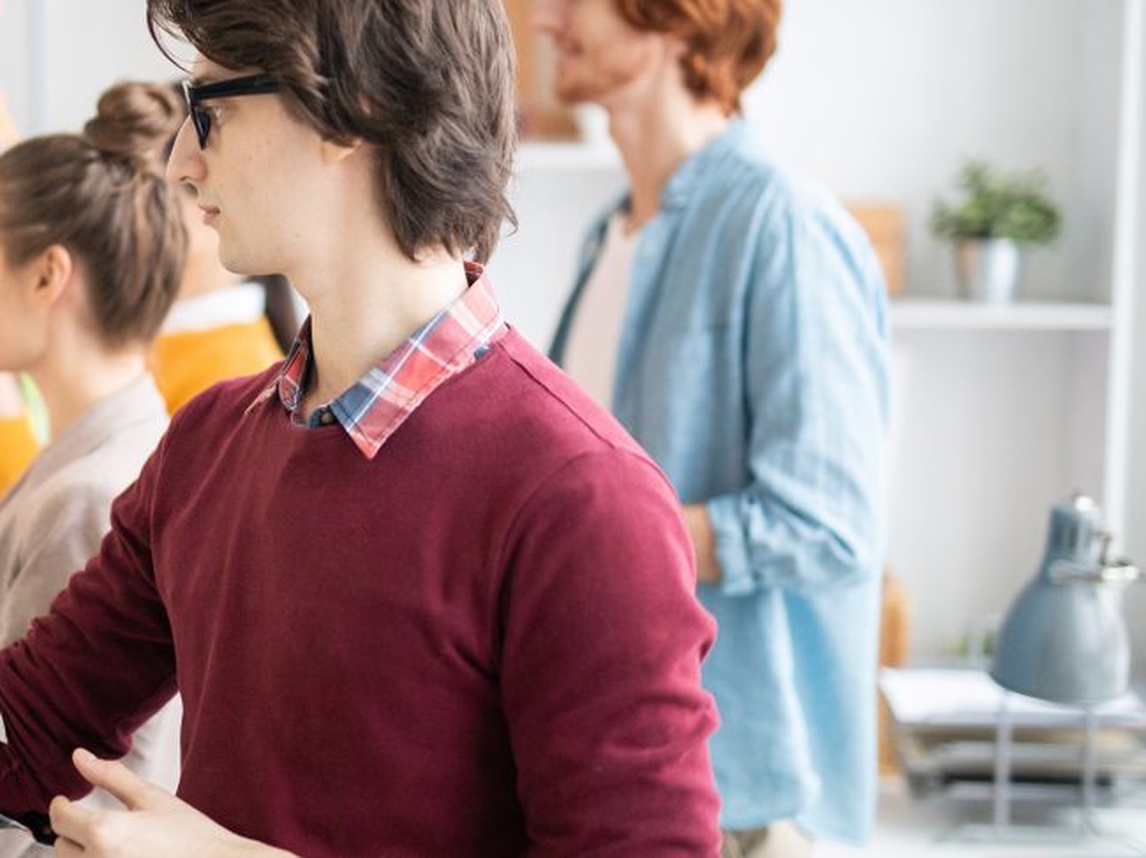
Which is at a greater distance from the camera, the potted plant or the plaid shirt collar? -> the potted plant
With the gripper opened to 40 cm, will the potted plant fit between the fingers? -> yes
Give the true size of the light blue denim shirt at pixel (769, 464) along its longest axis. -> roughly 67 cm
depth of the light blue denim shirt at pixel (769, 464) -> roughly 252 cm
